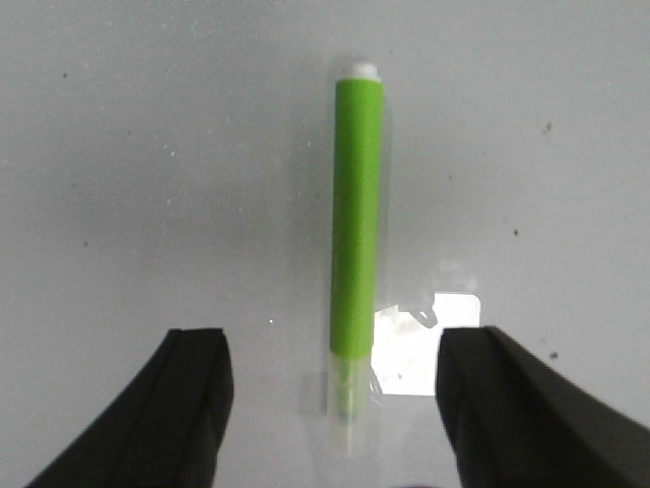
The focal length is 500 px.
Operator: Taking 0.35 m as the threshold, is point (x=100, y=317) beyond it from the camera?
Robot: Nope.
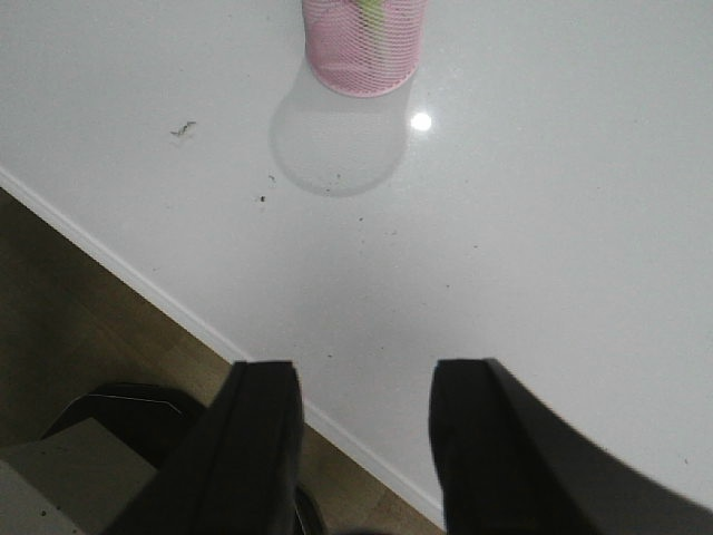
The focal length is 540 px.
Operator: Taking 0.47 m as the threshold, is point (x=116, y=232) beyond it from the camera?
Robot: Nope.
